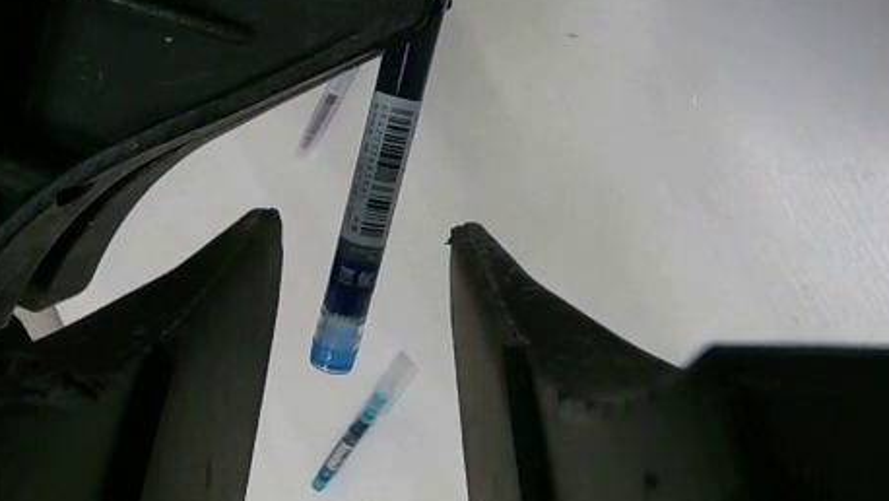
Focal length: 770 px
Please tell me the depth of the thin blue pen at pixel (334,340) as seen from the camera. In centimetres, please. No need to be exact. Answer: 15 cm
